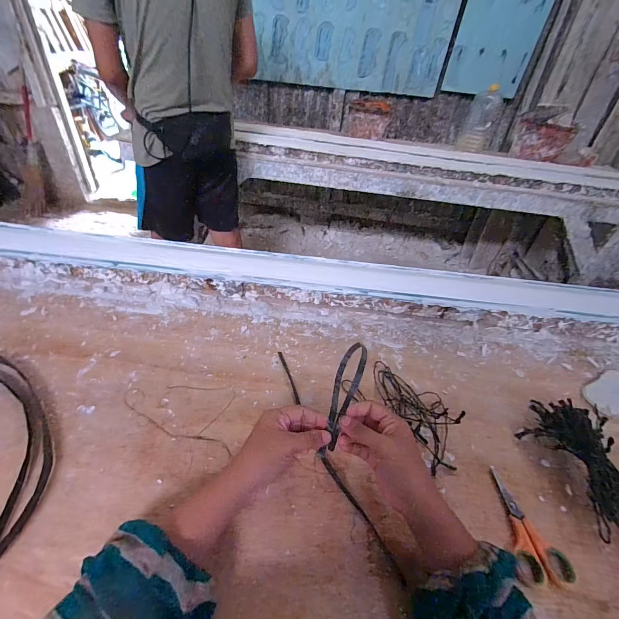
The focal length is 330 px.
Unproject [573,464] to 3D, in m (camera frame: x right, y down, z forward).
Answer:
(0.332, 0.196, 0.436)

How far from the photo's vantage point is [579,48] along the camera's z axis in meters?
1.673

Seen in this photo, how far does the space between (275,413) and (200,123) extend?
977 mm

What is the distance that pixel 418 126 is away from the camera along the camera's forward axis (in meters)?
2.074

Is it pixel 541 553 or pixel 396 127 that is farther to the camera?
pixel 396 127

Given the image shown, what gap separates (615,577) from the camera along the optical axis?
1.213ft

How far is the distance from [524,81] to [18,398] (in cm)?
254.7

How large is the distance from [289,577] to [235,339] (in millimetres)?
322

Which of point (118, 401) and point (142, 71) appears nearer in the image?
point (118, 401)

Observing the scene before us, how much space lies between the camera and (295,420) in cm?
38.2

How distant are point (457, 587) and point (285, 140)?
55.40 inches

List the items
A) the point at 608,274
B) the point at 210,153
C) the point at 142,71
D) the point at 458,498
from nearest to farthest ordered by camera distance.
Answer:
1. the point at 458,498
2. the point at 142,71
3. the point at 210,153
4. the point at 608,274

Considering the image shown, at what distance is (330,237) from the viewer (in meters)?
2.429

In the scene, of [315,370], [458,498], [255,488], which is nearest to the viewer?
[255,488]

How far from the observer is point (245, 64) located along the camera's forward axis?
41.31 inches

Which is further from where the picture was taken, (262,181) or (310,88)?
(262,181)

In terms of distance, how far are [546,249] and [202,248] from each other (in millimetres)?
2266

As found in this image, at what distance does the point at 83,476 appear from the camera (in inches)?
14.23

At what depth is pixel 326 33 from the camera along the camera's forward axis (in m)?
1.768

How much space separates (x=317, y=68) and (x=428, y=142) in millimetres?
827

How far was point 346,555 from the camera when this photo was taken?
1.135 ft

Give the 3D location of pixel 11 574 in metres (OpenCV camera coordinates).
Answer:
(-0.279, 0.247, 0.296)

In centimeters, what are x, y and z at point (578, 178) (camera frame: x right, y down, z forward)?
(107.1, -52.8, 135.1)
